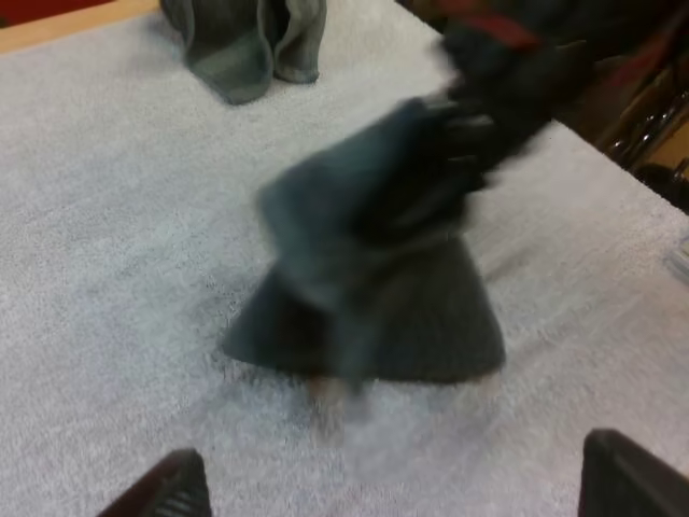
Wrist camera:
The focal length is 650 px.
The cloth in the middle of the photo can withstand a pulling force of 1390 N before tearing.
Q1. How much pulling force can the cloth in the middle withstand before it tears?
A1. It can withstand 1390 N before tearing.

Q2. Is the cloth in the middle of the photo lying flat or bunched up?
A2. Bunched up

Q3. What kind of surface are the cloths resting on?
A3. A pale, fabric-like surface

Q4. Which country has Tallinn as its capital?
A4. Estonia

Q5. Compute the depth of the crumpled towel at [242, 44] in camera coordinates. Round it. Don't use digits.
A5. Twenty-four inches

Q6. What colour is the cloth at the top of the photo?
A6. The cloth at the top is a dark greyish green.

